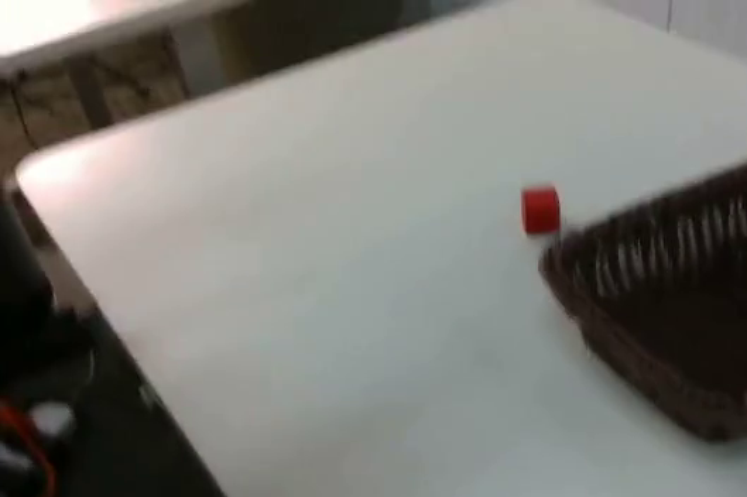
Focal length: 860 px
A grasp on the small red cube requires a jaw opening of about 3.0 cm.
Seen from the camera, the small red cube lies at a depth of 69.1 cm.
